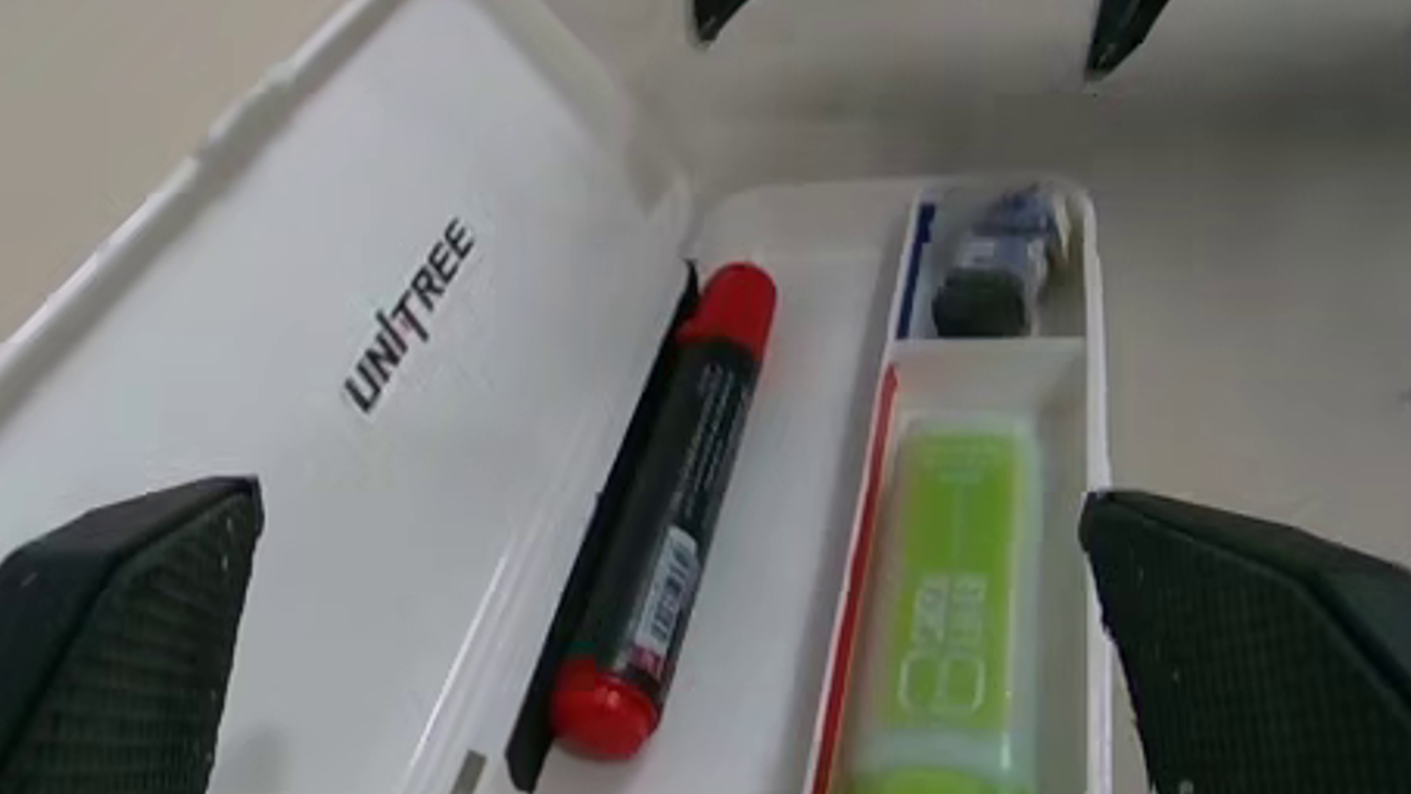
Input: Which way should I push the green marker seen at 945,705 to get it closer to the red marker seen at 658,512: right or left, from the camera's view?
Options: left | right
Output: left
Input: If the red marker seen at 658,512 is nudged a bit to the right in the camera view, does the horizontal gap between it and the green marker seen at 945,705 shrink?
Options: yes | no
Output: yes
